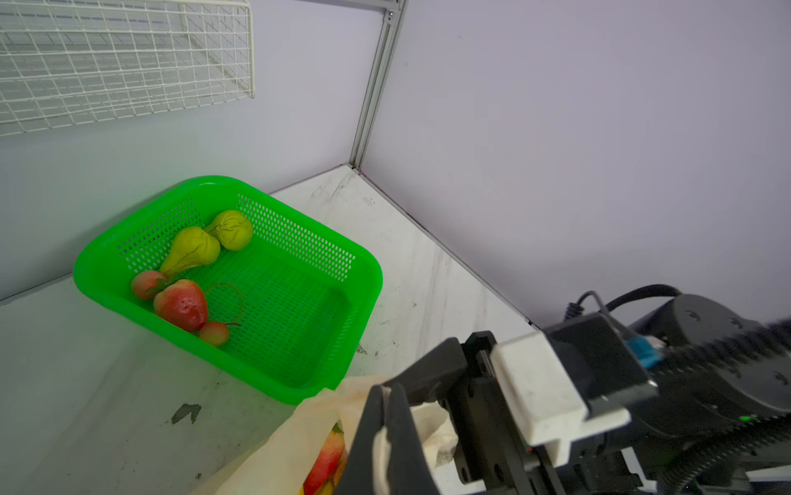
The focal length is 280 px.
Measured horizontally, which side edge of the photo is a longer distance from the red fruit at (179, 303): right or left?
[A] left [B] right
B
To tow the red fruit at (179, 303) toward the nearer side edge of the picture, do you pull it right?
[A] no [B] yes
A
